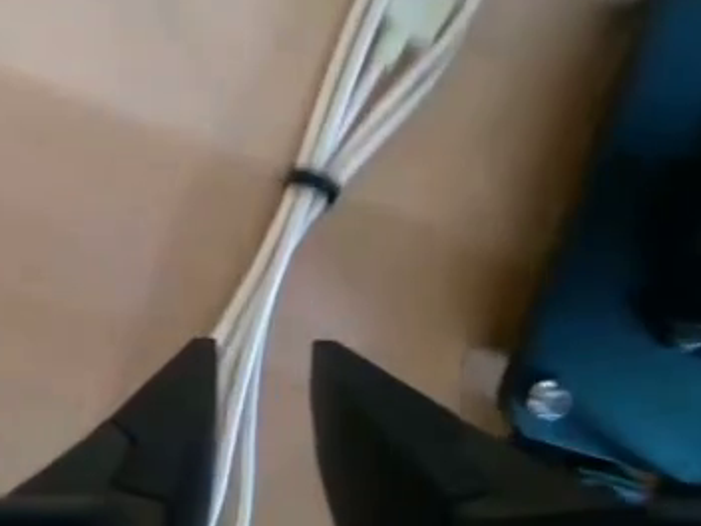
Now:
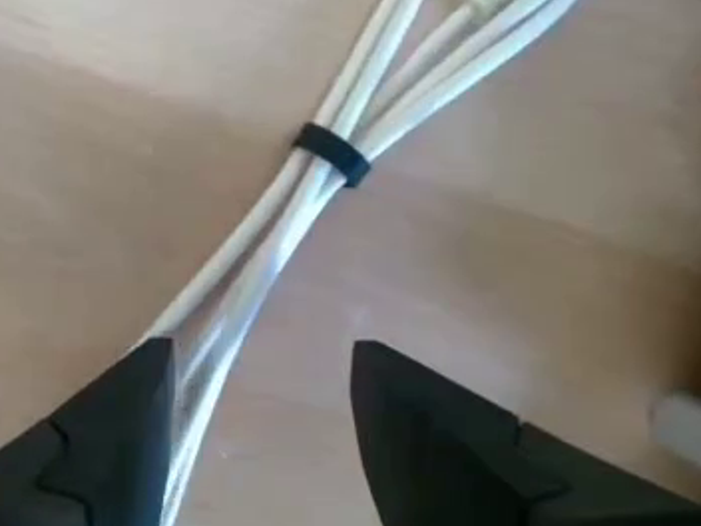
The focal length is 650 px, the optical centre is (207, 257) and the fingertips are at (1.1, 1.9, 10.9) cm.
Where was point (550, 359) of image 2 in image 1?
[397, 320]
